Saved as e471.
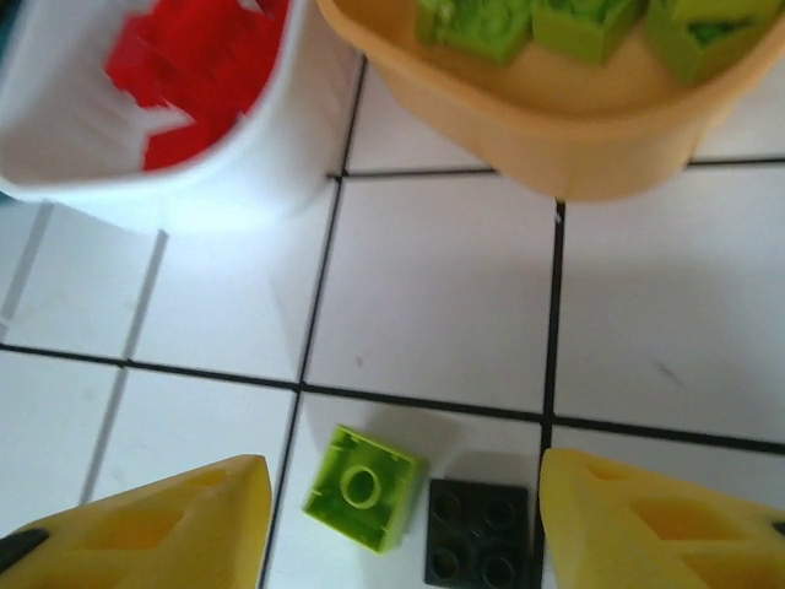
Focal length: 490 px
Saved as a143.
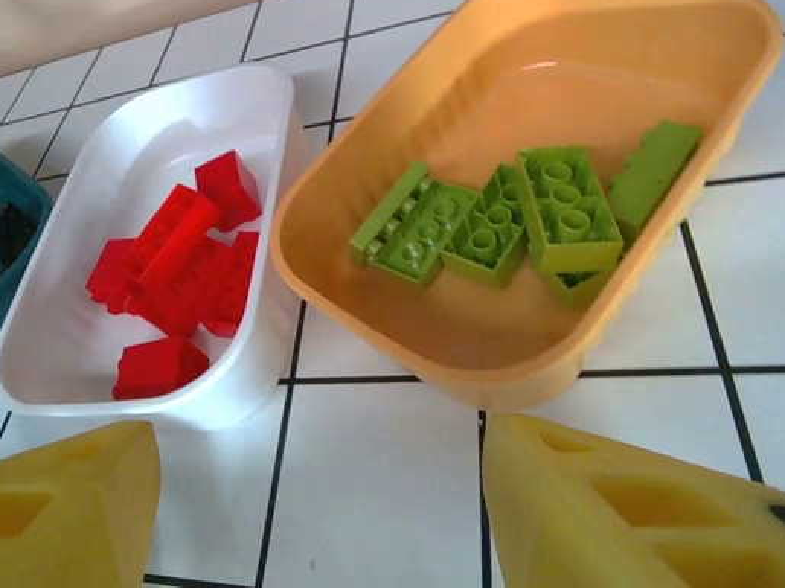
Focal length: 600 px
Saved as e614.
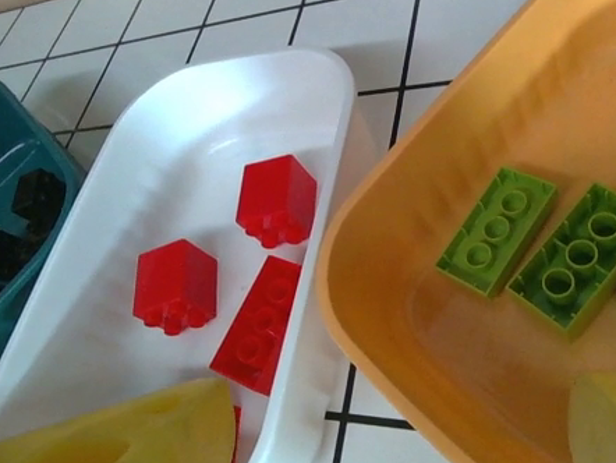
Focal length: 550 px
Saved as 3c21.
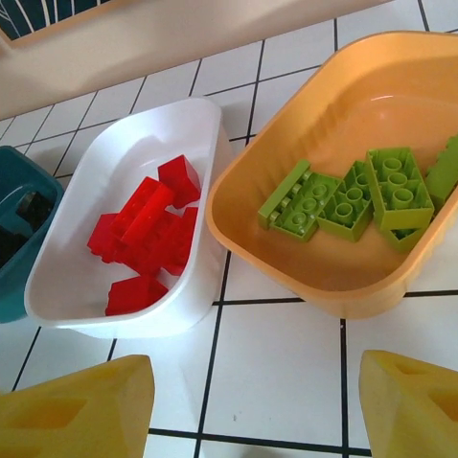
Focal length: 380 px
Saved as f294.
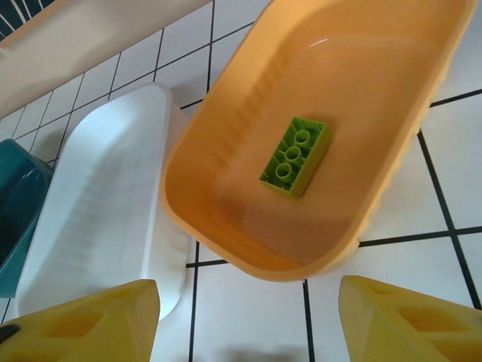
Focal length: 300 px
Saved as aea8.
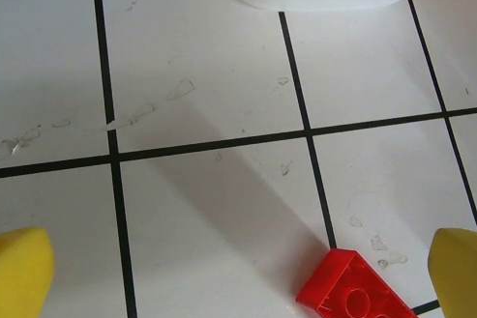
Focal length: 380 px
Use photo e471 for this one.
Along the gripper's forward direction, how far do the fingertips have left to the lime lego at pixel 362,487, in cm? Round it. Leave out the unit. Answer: 5
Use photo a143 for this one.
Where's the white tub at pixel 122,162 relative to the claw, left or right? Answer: left
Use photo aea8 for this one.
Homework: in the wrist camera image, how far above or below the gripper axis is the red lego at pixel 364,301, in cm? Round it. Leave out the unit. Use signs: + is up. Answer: -8
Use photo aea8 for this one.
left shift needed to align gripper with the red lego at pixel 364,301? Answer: No.
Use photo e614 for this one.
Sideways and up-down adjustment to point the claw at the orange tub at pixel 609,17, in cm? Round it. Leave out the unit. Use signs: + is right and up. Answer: (+12, +3)
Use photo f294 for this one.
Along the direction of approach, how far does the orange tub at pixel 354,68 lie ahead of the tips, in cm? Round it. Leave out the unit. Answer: 22
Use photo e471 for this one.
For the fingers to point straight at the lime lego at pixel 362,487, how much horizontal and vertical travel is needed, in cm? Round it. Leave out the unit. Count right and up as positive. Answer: (-1, -6)
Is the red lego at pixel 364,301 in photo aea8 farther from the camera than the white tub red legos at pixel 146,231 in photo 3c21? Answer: No.
